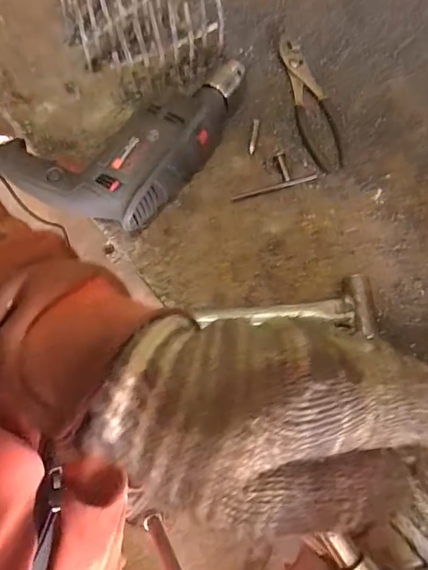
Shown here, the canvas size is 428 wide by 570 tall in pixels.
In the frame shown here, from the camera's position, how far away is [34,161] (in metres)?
0.495

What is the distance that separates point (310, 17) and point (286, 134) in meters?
0.182

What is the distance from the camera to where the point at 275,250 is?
1.699ft

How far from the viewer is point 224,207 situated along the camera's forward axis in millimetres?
523

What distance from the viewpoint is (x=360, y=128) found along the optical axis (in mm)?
546

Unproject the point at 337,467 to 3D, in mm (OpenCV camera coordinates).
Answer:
(48, 70, 174)

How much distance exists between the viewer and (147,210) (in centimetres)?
49.8

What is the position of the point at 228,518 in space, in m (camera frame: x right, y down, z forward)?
(0.006, 0.085, 0.171)

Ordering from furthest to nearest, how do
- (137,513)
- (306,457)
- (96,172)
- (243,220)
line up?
(137,513) → (243,220) → (96,172) → (306,457)

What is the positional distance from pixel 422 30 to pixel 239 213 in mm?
372

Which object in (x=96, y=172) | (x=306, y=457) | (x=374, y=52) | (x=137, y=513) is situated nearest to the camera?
(x=306, y=457)

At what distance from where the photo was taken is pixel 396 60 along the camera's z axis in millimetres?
566

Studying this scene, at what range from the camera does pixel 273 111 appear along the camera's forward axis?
55.2 cm

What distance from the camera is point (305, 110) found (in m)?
0.548

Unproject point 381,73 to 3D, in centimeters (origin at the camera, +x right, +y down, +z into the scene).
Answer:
(22.5, -28.3, 56.7)

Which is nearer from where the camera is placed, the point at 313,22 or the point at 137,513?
the point at 313,22

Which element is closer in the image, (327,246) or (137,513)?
(327,246)

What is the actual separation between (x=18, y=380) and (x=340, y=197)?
41.5 centimetres

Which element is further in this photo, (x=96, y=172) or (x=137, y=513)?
(x=137, y=513)

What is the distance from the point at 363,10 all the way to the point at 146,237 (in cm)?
44.0

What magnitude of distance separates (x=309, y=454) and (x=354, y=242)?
0.385m

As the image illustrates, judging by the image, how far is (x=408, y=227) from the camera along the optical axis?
520 mm
